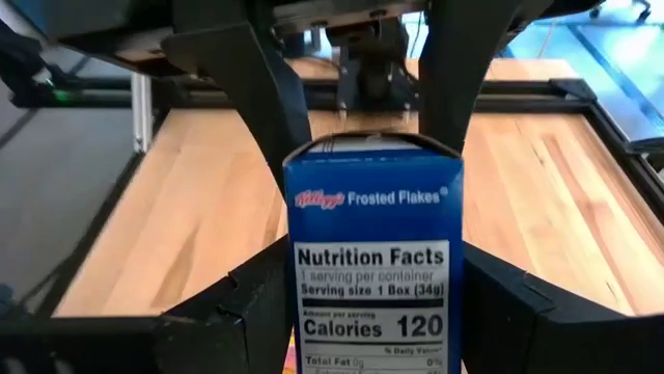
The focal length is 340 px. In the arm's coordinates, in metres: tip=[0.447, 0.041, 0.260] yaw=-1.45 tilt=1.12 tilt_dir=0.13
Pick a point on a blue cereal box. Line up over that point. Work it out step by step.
Blue cereal box: pixel (375, 183)
Spot straight below the gripper: (371, 244)
Offset right in the picture ≈ -0.002 m
Offset up in the picture ≈ -0.007 m (measured parallel to the ground, though from here the point appears above the landing spot)
Picture right, in the arm's axes = (cos(yaw), sin(yaw)) = (cos(-1.45), sin(-1.45)) = (0.121, -0.993)
Picture up, in the arm's axes = (-sin(yaw), cos(yaw)) = (0.993, 0.121)
Move = offset right * picture right + offset up * picture up = -0.002 * (0.121, -0.993) + (-0.007) * (0.993, 0.121) = (-0.007, 0.001) m
New position = tip + move = (0.447, 0.041) + (-0.007, 0.001) = (0.440, 0.042) m
Distance to move = sqrt((-0.007)^2 + 0.001^2) = 0.007 m
Lined up already (within 0.02 m)? 0.007 < 0.02, so yes
